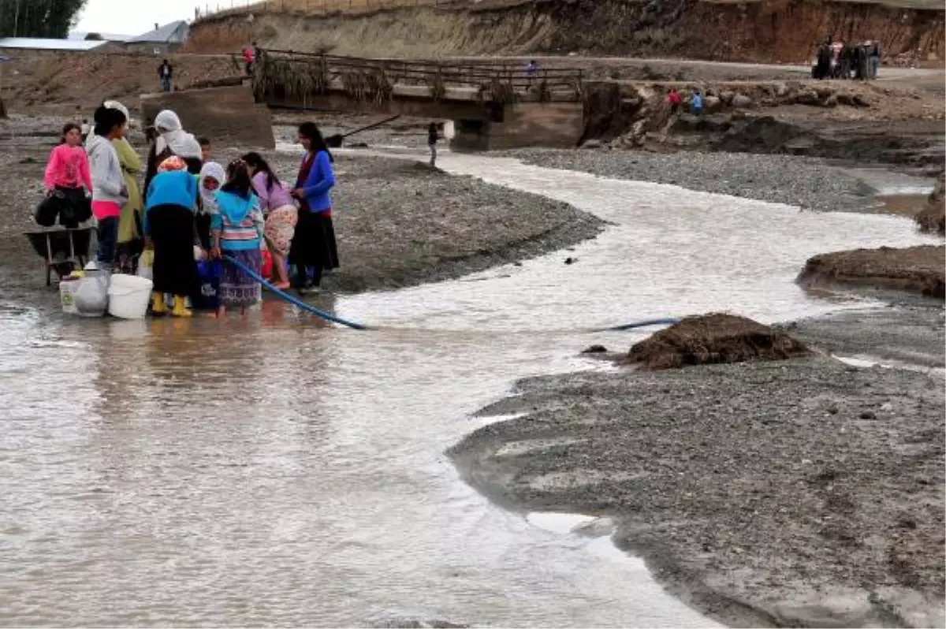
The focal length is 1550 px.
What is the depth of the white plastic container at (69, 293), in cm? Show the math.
Edge pixels: (69, 278), (67, 313)
Physical size ≈ 30.0 cm
Size in the image = √((69 - 67)² + (313 - 278)²) = 35 px
Distance = focal length × physical size / size in the image = 1550 × 30.0 / 35 = 1328.6 cm
